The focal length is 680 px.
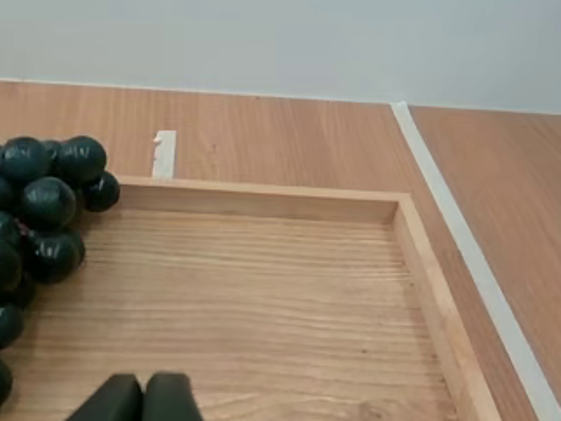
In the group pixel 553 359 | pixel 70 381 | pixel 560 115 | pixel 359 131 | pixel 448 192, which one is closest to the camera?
pixel 70 381

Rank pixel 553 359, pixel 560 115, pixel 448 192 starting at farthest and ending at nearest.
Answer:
pixel 560 115
pixel 448 192
pixel 553 359

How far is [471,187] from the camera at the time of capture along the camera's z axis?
416 millimetres

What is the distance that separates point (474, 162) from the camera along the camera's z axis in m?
0.441

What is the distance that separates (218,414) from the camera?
0.246m

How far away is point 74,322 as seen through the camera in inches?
10.75

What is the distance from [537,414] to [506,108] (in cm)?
28.7

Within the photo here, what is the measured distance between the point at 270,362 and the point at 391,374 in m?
0.049

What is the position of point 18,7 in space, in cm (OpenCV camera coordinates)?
(-17.3, -13.4, 43.3)

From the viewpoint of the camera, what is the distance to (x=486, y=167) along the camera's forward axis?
43.9 centimetres

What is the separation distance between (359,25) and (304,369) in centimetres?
27.2

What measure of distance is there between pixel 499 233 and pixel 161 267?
18.9 cm

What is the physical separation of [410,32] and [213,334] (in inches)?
11.09

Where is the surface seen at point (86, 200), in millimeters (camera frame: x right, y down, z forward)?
(-90, -4, 308)

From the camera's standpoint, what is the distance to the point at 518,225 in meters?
0.389

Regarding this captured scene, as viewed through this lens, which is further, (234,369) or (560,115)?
(560,115)

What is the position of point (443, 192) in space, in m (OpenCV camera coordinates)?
(0.095, -0.011, 0.409)

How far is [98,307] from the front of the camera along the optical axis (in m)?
0.282

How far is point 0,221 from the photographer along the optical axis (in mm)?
243

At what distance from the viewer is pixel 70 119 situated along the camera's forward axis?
0.426m

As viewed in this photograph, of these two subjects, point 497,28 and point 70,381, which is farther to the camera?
point 497,28

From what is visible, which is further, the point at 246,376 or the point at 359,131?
the point at 359,131

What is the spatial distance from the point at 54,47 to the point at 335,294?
10.72 inches
